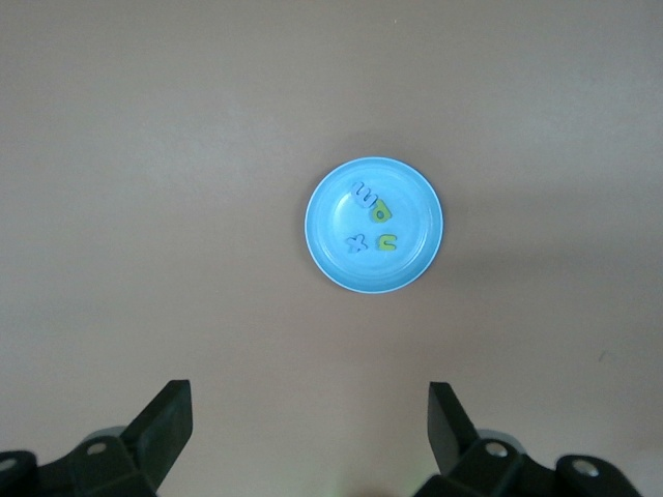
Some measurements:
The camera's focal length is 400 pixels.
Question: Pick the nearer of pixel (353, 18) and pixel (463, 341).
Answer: I'd say pixel (353, 18).

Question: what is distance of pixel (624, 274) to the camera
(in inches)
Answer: I'd estimate 24 in.

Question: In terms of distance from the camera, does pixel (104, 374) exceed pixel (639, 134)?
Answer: Yep.

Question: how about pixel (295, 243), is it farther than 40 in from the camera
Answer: Nope.

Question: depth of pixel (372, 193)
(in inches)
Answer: Estimated at 23 in.

